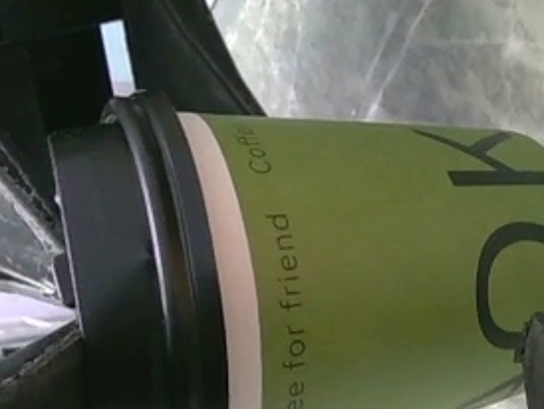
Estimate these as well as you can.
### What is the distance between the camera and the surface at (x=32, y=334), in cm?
93.1 centimeters

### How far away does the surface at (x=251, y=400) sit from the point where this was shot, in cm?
13.4 centimeters

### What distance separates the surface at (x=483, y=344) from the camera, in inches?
6.1 inches

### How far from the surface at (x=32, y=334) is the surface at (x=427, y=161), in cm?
84.4 centimeters

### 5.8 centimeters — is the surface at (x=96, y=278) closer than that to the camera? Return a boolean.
False

